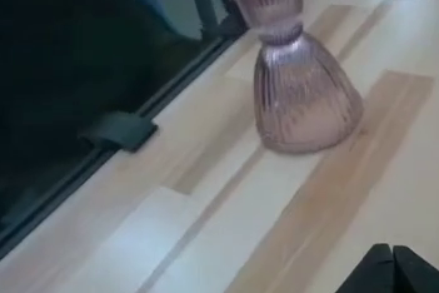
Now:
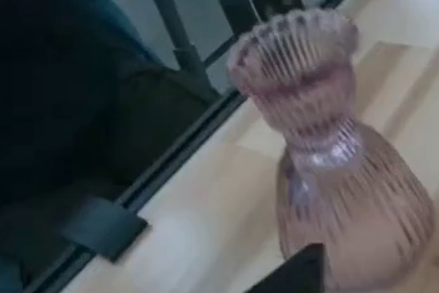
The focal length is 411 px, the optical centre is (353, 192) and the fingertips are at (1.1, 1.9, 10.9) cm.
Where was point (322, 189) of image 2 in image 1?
[284, 77]
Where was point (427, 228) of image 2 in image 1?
[356, 114]
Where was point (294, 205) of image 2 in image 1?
[266, 91]
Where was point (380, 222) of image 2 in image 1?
[324, 105]
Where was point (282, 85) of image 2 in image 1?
out of view
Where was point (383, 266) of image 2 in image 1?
[326, 134]
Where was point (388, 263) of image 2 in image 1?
[329, 133]
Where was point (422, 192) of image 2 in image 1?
[354, 90]
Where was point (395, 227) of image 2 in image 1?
[335, 109]
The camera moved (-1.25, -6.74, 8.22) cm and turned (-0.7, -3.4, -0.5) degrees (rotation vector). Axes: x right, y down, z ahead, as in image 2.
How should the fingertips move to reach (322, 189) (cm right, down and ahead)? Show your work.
In image 1: (284, 77)
Lens distortion: small
Corrected for the turn = (284, 77) rotated by (0.7, 3.4, 0.5) degrees = (310, 72)
Parallax in y = 72 - 189 = -117 px
Pixels from centre = 72 - 192 = -120 px
Depth = (focal length * move down - pixels from centre * move ahead) / parallax = (411 * (-6.74) - (-120) * 8.22) / (-117) = (-2770.14 - (-986.4)) / (-117) = -1783.74 / (-117) = 15.2 cm
Right of the camera = (x - centre x) * depth / focal length = (322 - 353) * 15.2 / 411 = -1.1 cm
Down from the camera = (y - centre y) * depth / focal length = (189 - 192) * 15.2 / 411 = -0.1 cm
Offset = (right, down, depth) - fingertips = (-1.1, -0.1, 15.2) - (1.1, 1.9, 10.9) = (-2.2, -2.0, 4.3) cm
Between the fingers? no
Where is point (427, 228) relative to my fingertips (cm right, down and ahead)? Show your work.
In image 1: (356, 114)
Lens distortion: small
Corrected for the turn = (356, 114) rotated by (0.7, 3.4, 0.5) degrees = (381, 109)
Parallax in y = 109 - 228 = -119 px
Pixels from centre = 109 - 192 = -83 px
Depth = (focal length * move down - pixels from centre * move ahead) / parallax = (411 * (-6.74) - (-83) * 8.22) / (-119) = (-2770.14 - (-682.26)) / (-119) = -2087.88 / (-119) = 17.5 cm
Right of the camera = (x - centre x) * depth / focal length = (427 - 353) * 17.5 / 411 = 3.2 cm
Down from the camera = (y - centre y) * depth / focal length = (228 - 192) * 17.5 / 411 = 1.5 cm
Offset = (right, down, depth) - fingertips = (3.2, 1.5, 17.5) - (1.1, 1.9, 10.9) = (2.1, -0.4, 6.6) cm
Between the fingers? no
